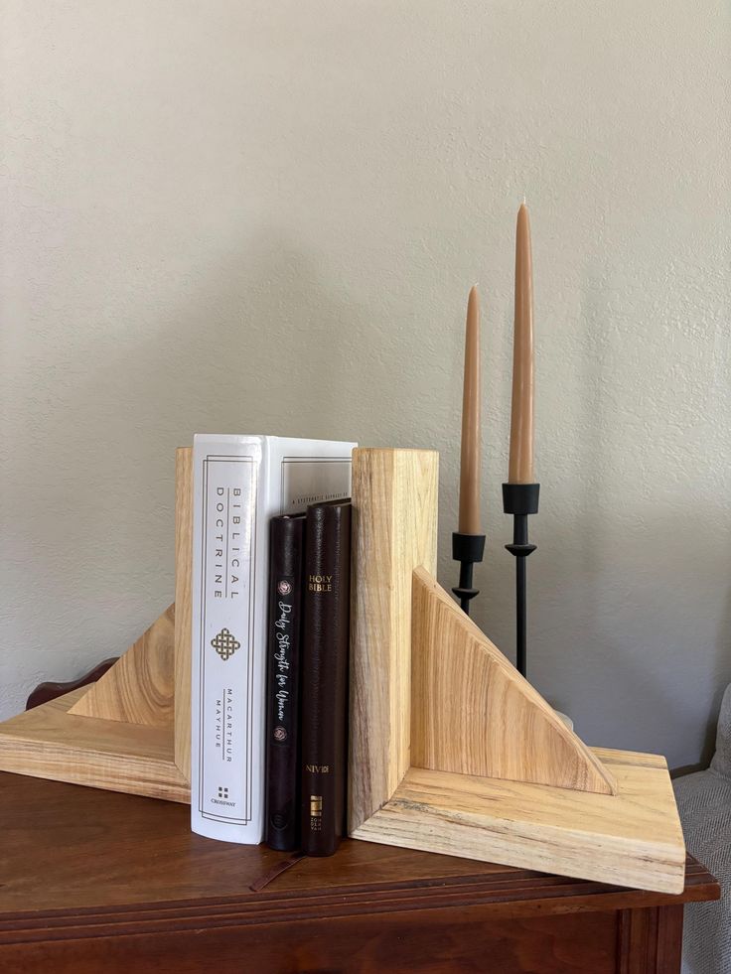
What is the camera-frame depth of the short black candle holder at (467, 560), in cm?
71.7
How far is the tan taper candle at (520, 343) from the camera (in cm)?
68.8
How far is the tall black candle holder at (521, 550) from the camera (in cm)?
69.0
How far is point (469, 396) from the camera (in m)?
0.713
